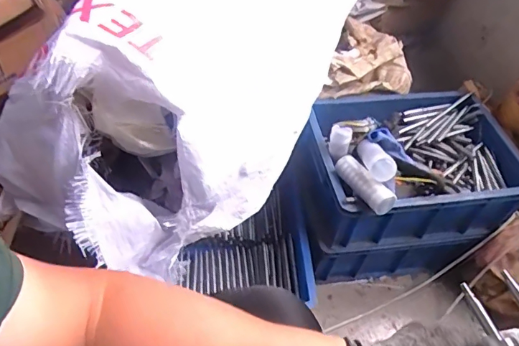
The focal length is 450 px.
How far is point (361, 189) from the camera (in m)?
0.772
